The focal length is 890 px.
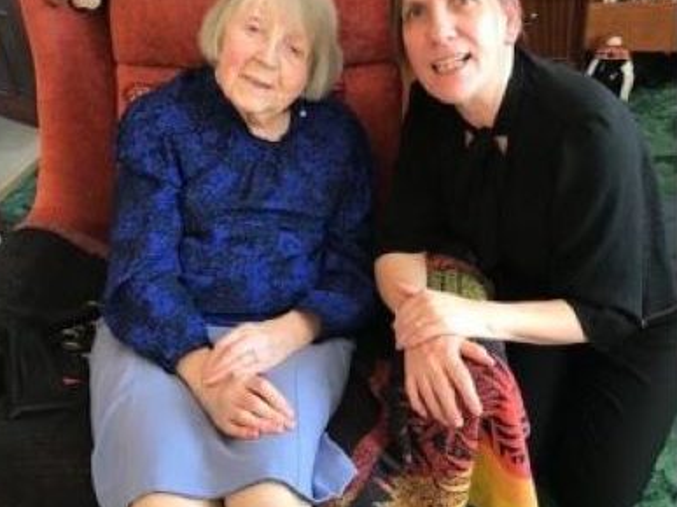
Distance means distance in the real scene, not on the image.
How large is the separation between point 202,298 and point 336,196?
0.84ft

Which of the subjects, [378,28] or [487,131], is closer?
[487,131]

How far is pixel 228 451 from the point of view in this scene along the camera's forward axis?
1141 millimetres

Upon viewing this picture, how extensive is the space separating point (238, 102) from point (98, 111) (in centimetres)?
49

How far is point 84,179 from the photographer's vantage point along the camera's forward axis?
1687mm

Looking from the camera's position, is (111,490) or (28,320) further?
(28,320)

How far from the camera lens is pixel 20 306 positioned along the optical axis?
4.68 feet

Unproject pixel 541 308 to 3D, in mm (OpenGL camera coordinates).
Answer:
(265, -72, -1166)

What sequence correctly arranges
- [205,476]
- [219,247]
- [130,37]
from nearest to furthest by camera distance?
[205,476], [219,247], [130,37]

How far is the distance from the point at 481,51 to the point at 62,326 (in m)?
0.80

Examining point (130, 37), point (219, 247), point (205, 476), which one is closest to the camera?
point (205, 476)

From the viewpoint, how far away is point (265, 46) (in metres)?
1.28

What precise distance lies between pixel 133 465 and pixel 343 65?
2.52 ft

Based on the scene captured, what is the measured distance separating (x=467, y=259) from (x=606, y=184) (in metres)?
0.25

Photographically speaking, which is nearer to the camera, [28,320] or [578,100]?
[578,100]

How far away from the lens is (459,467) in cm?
117

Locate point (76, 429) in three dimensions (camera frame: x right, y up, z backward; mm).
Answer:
(-373, -249, -1280)

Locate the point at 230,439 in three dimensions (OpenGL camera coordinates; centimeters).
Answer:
(-14, -24, -116)

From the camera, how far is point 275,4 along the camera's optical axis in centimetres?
129

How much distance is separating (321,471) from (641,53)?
64.6 inches

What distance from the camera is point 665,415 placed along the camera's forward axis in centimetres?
137

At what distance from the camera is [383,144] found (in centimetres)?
162

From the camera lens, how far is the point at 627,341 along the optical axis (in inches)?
52.3
